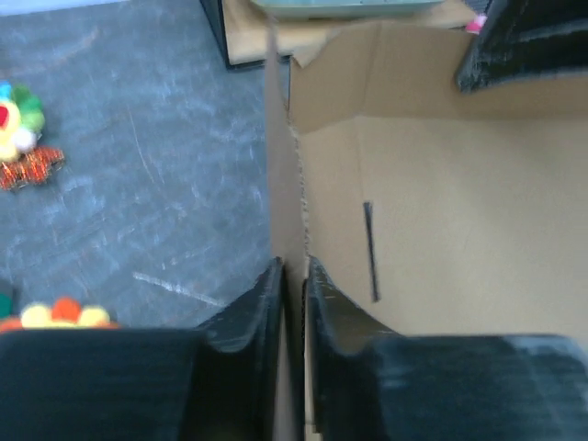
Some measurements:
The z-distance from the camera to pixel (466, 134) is 24 cm.
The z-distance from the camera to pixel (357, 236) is 21 cm.
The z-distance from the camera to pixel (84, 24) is 39 cm.
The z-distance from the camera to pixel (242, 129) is 31 cm.
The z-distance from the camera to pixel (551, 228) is 21 cm.
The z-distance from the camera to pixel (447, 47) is 20 cm.
